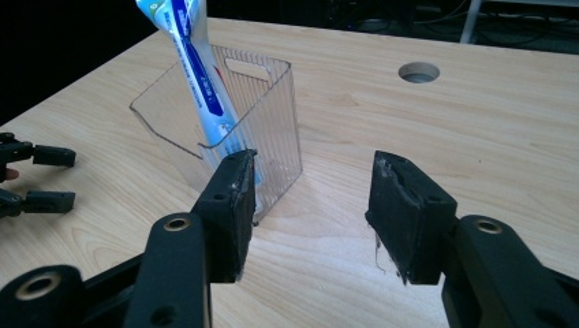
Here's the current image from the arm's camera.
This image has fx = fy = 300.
Need depth of the blue-and-white tube at <198, 82> from the camera. Report lengths in m. Tell me briefly. Answer: It's roughly 0.229 metres from the lens.
How far are the spot at pixel <220, 286> and the spot at pixel <343, 290> from each other, in m? Tell me briefly. Answer: ~0.096 metres
Find out if the spot at pixel <256, 26> is farther than 0.9 metres from the camera Answer: No
Guess how far the spot at pixel <152, 155> is from the lens. Report lengths in m. Tell me briefly. Answer: Roughly 0.358 metres.
Give me the depth of the spot at pixel <114, 142>. Report lengths in m. Tell me briefly. Answer: I'd say 0.389 metres.
Of the two, the spot at pixel <343, 290> and the spot at pixel <578, 122>, which is closest to the camera? Tell me briefly. Answer: The spot at pixel <343, 290> is nearer the lens.
